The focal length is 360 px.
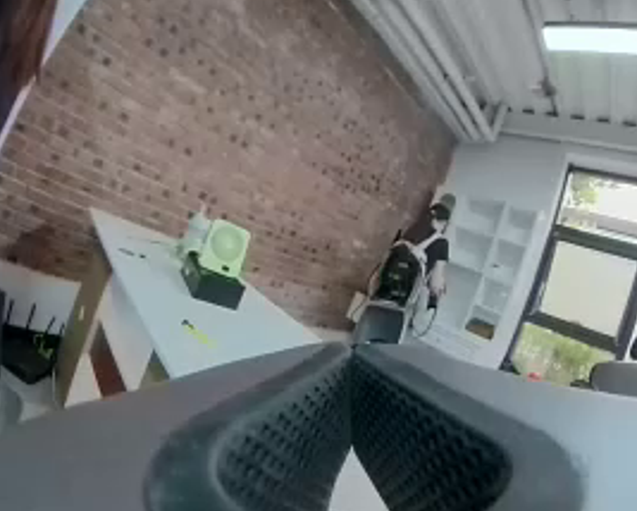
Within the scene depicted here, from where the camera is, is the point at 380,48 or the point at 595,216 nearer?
the point at 380,48

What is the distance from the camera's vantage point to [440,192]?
3594 mm

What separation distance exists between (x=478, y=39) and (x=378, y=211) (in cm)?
165.3

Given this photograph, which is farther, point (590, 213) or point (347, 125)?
point (590, 213)

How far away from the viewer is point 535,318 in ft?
10.376

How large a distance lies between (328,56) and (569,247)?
9.435 ft

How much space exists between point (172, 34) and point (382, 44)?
5.246 feet

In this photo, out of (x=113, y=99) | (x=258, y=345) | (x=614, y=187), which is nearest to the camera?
(x=258, y=345)

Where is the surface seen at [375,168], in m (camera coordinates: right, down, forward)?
(0.455, -0.686, 2.787)

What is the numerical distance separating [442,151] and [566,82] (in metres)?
1.372

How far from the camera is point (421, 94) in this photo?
9.417ft

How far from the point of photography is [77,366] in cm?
122.4

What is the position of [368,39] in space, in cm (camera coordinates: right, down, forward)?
(34.5, -152.0, 223.3)

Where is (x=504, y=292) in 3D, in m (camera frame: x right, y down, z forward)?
(1.533, 0.356, 2.839)

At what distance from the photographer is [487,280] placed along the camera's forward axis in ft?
9.624

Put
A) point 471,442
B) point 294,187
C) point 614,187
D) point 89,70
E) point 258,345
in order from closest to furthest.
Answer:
1. point 471,442
2. point 258,345
3. point 89,70
4. point 294,187
5. point 614,187

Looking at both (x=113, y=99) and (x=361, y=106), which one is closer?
(x=113, y=99)

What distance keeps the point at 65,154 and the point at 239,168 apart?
89.7 centimetres

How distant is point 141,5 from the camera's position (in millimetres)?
1285

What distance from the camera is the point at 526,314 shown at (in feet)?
10.425

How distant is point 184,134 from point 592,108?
3.318 meters

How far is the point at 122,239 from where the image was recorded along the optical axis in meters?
1.216

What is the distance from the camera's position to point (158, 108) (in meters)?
1.546
